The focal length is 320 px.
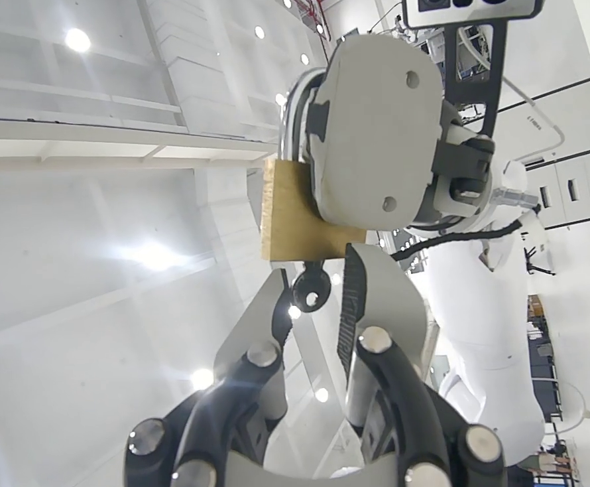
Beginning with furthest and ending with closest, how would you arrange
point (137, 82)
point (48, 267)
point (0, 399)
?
point (137, 82)
point (48, 267)
point (0, 399)

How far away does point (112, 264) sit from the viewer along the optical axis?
335.2cm

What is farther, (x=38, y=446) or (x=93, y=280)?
(x=93, y=280)

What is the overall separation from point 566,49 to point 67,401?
4935 mm

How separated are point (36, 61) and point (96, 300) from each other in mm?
2587

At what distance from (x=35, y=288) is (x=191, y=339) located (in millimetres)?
1675

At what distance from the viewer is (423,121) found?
133 millimetres

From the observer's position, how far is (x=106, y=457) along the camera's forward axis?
286.9 cm

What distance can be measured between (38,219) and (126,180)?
98.6 cm

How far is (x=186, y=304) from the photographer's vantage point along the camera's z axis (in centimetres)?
380.6

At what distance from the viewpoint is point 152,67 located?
4254 mm

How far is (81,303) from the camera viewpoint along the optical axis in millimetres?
3041

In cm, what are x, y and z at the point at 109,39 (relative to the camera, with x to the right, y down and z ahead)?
(-227.4, -251.0, 392.5)

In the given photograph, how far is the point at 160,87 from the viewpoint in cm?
429.6

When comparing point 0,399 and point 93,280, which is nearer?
point 0,399

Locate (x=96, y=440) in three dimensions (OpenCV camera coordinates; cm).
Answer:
(-193.9, 190.7, 285.1)

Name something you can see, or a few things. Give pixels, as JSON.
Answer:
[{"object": "small rectangular brass padlock", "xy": [291, 219]}, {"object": "dark round-headed metal key", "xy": [311, 290]}]

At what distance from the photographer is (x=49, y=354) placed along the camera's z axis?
2.740 metres
